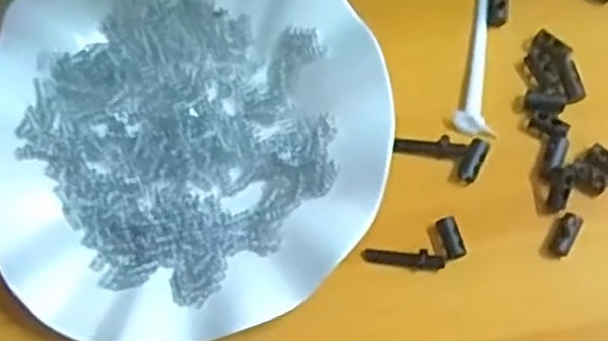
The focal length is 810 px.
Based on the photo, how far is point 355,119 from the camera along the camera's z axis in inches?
14.09

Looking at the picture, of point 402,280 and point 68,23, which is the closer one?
point 402,280

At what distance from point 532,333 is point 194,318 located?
0.467ft

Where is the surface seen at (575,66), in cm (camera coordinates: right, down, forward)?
(12.4, -4.8, 36.4)

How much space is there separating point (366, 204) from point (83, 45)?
15.0 centimetres

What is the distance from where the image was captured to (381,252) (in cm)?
35.4

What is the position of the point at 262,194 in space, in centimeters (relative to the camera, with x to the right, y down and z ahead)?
(-1.8, 1.1, 36.6)

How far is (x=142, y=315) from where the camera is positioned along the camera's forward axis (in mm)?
343

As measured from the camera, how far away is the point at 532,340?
32.9cm

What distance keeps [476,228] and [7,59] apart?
0.223 meters

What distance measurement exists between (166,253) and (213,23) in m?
0.109

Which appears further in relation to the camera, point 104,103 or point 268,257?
point 104,103

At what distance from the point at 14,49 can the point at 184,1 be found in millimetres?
78

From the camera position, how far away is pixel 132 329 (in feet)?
1.115

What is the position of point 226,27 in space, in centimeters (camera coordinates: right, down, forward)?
(-3.4, -6.5, 38.8)

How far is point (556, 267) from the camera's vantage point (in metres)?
0.337

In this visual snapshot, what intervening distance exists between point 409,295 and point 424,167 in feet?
0.196

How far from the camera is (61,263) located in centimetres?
35.9

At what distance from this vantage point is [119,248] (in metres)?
0.361

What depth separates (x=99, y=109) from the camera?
1.268 ft
